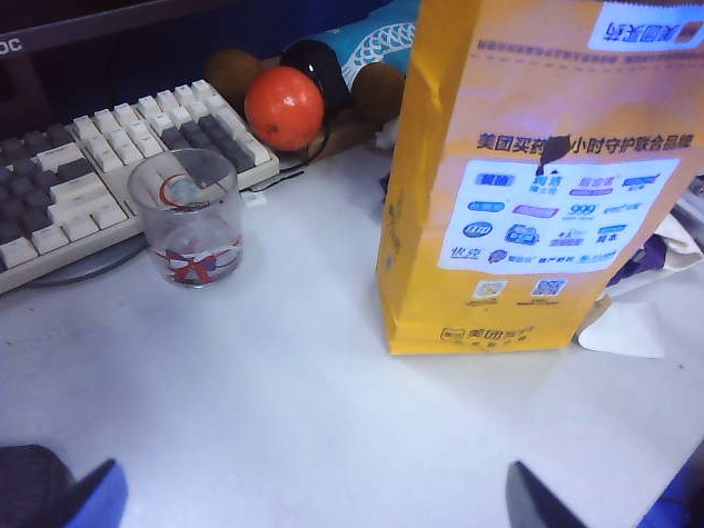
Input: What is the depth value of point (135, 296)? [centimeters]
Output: 42.1 centimeters from the camera.
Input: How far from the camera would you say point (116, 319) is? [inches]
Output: Somewhere near 15.9 inches.
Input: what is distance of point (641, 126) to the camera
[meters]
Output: Estimated at 0.234 meters.
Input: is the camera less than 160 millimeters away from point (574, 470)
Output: no
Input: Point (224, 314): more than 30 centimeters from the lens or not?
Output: yes
